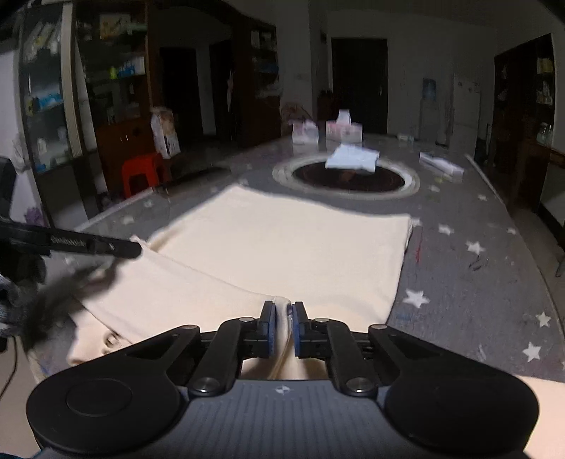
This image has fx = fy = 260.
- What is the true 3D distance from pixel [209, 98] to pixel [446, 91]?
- 14.4 ft
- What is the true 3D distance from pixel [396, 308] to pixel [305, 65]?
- 14.6 ft
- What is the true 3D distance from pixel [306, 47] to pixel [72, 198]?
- 12.8 ft
